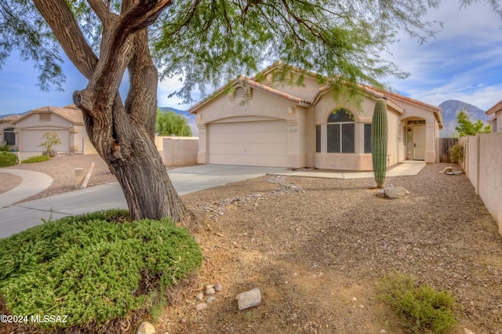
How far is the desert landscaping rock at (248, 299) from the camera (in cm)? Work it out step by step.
Opposite edges: (237, 302), (261, 295)
Physical size: about 28.7 cm
Size in the image = sqrt((261 - 237)^2 + (302 - 295)^2) = 25 px
Focal length: about 300 px
Depth = focal length * physical size / size in the image = 300 * 28.7 / 25 = 344.4 cm
